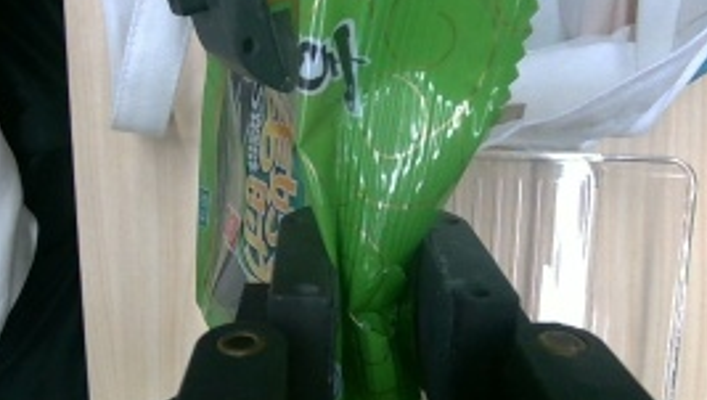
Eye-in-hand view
Quick one: depth of point <154, 345>?
(A) 0.146 m (B) 1.294 m (C) 0.625 m (D) 0.302 m
(D)
How far back from the lens is point <628, 287>?
(A) 0.308 m (B) 0.547 m (C) 0.971 m (D) 0.173 m
(A)
depth check: point <470, 131> vs point <120, 305>, which is farther
(A) point <120, 305> (B) point <470, 131>
(A)
Is point <557, 59> out past 0.15 m from the camera?
(A) No (B) Yes
(B)
Compute the norm of the vector from point <470, 131> to point <154, 345>.
(A) 0.264 m (B) 0.552 m (C) 0.126 m
(A)
Say how much deeper point <3, 380> sits than point <472, 263>.
(A) 0.583 m (B) 0.066 m (C) 0.137 m (D) 0.282 m
(D)
Can you estimate how far point <3, 380> is from point <628, 287>?
(A) 0.390 m (B) 0.826 m (C) 0.184 m (D) 0.087 m
(A)
